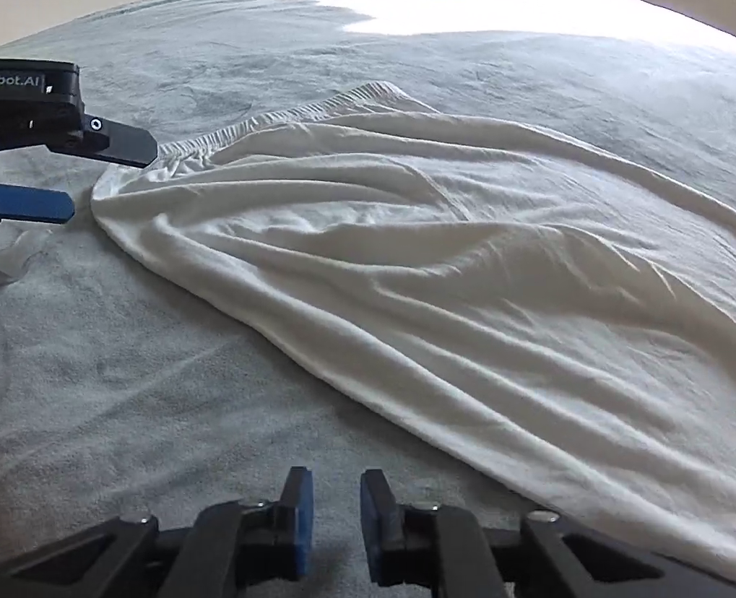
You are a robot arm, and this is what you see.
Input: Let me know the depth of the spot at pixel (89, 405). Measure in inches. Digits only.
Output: 7.7
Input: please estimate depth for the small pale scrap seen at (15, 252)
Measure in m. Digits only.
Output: 0.264
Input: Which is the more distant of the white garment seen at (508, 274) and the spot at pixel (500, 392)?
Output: white garment seen at (508, 274)
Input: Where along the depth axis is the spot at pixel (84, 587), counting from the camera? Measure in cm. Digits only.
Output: 5.7
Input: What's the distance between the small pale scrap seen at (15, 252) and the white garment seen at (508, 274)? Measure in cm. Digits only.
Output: 26.9
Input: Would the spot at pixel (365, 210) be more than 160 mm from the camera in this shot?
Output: yes
